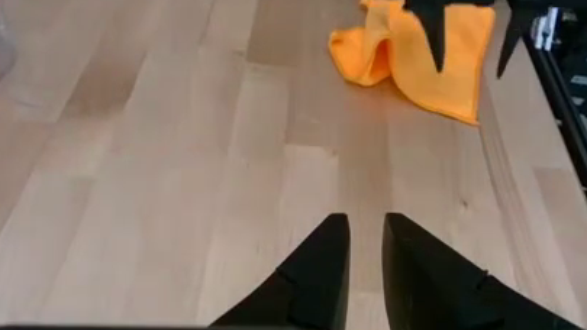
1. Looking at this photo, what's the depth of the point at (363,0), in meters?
~0.561 meters
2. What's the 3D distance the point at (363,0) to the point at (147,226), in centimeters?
~37.5 centimeters
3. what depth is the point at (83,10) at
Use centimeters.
~49.4 centimeters
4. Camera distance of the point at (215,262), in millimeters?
~339 millimeters
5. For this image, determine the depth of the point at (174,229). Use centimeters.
~35.1 centimeters
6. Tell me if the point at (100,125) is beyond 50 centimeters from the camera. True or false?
false
